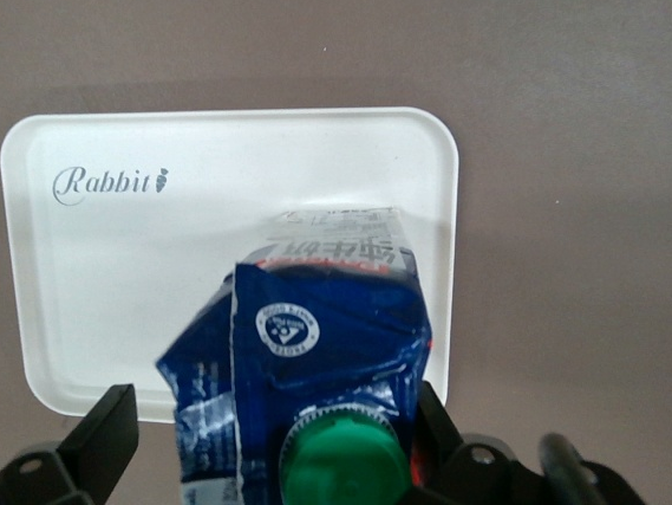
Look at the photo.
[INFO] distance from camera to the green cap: 10.8 cm
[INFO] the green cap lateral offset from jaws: 1.9 cm to the right
